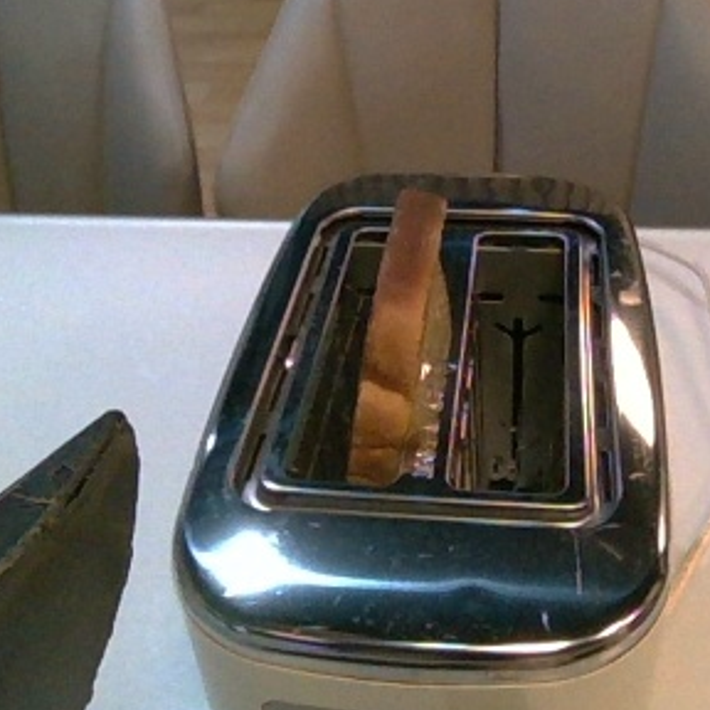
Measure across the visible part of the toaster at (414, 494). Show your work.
Real size ~ 15.1 cm
Edge pixels: (186, 494), (666, 494)
Size in pixels = 666 - 186 = 480 px
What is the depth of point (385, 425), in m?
0.328
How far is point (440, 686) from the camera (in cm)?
26.9
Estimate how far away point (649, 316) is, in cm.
39.0
